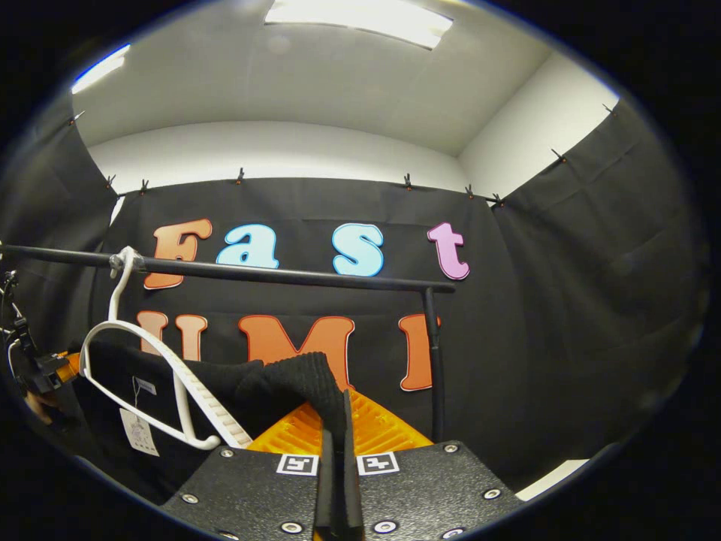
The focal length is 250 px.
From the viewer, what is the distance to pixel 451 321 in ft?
2.70

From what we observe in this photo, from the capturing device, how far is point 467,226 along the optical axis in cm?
104.0

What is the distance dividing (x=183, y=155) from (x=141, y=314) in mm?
1320

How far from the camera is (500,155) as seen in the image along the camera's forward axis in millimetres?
1589

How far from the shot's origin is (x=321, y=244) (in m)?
0.84

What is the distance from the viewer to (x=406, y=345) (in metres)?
0.77

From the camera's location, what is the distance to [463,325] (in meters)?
0.82

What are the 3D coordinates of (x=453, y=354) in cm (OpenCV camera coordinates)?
(34.1, 33.5, 77.2)

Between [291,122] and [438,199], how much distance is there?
62.55 inches

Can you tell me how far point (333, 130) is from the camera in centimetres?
181.5

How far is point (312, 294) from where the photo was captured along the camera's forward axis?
0.78 meters

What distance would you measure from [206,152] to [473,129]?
93.22 inches

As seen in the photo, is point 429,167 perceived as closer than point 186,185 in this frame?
No

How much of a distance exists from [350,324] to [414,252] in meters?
0.40

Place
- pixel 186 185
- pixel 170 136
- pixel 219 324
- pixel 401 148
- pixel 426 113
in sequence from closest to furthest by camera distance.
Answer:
pixel 219 324 < pixel 186 185 < pixel 170 136 < pixel 426 113 < pixel 401 148

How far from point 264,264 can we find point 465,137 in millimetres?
2365

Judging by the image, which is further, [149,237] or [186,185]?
[186,185]

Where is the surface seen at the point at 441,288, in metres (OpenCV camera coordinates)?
(0.123, 0.031, 0.348)

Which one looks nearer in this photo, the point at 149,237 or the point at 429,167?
the point at 149,237

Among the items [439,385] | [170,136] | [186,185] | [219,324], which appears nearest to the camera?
[439,385]

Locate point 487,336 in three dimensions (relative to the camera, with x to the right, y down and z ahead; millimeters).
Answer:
(513, 287, 826)

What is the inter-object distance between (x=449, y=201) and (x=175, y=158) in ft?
5.83

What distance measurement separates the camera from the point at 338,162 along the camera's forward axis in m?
1.69
